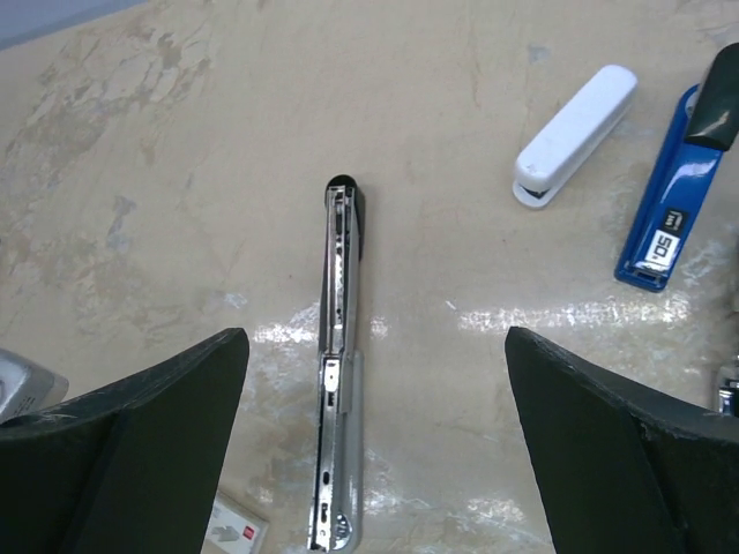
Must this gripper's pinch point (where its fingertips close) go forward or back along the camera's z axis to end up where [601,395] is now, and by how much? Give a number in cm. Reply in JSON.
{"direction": "back", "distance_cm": 6.2}

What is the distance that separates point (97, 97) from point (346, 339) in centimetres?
42.1

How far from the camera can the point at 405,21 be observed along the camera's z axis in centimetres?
40.3

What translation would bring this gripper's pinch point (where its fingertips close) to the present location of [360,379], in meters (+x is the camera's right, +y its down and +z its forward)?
(-0.013, 0.056, 0.205)

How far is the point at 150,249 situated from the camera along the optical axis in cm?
44.3

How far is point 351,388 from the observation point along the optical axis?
0.35m

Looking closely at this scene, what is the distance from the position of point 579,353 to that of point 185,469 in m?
0.28

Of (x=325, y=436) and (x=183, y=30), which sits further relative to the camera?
(x=183, y=30)

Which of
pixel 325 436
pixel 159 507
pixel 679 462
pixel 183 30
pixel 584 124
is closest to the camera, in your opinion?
pixel 679 462

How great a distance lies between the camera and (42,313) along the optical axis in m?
0.47

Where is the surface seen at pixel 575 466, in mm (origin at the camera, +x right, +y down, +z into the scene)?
(42, 39, 97)

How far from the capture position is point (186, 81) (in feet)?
1.54

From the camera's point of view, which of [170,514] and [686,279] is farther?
[686,279]

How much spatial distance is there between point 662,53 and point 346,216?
26.4 centimetres

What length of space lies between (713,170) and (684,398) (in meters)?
0.14

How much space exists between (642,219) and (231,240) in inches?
13.04

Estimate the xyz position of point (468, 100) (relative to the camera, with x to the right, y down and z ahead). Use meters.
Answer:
(0.073, -0.150, 0.371)

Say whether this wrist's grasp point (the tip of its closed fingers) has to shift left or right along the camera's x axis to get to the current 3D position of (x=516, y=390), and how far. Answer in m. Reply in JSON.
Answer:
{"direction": "right", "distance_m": 0.044}

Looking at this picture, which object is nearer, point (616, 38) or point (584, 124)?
point (584, 124)

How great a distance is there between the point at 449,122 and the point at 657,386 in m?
0.25

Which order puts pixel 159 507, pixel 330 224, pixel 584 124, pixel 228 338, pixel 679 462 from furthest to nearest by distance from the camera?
pixel 330 224, pixel 584 124, pixel 228 338, pixel 159 507, pixel 679 462

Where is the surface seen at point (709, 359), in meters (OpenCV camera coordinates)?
(0.214, 0.049, 0.290)

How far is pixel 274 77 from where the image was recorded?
435 mm

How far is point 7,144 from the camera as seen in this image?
53.8cm

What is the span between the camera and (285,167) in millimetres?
413

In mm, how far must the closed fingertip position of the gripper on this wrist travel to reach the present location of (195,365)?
59

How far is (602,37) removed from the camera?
1.140ft
